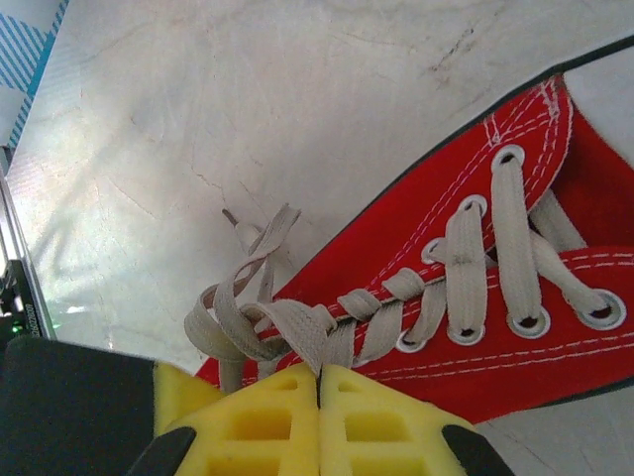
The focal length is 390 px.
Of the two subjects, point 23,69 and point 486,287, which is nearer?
point 486,287

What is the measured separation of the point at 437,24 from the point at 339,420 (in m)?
0.165

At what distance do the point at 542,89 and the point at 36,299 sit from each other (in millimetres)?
470

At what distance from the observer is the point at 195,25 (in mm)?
274

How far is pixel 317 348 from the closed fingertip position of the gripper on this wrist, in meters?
0.009

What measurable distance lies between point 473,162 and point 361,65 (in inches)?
3.69

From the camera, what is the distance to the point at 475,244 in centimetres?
10.3

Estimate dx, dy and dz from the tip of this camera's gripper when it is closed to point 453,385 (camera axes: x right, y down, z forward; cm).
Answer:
(3.8, 0.6, 1.6)

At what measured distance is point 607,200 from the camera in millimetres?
93

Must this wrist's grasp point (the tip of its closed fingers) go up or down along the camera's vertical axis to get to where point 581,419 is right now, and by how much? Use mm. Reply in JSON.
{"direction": "down", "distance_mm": 22}

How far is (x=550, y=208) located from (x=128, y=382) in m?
0.114

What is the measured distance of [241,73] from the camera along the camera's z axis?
0.239 metres

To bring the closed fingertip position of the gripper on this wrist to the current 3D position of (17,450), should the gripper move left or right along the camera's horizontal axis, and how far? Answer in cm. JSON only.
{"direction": "left", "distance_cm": 6.0}

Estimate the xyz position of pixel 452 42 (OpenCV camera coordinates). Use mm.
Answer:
(58, -82, 160)

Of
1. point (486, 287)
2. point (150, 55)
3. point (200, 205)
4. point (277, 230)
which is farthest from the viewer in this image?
point (150, 55)

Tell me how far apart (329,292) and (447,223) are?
5.1cm

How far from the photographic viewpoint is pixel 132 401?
0.087 m

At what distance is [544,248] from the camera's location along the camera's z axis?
3.77 inches

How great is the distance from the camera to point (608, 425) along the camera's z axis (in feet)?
0.389

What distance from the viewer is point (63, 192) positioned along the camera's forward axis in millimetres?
385

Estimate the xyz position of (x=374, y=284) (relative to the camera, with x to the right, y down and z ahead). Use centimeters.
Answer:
(2.0, 1.4, 12.6)

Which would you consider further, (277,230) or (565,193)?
(277,230)

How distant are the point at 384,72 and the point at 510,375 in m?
0.137

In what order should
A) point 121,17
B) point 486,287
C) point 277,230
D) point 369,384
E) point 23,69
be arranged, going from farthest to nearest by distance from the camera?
point 23,69, point 121,17, point 277,230, point 486,287, point 369,384

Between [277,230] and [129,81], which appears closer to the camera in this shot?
[277,230]

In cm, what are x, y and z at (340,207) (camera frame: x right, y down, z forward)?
(1.3, -1.5, 18.6)

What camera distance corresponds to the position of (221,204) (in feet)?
0.781
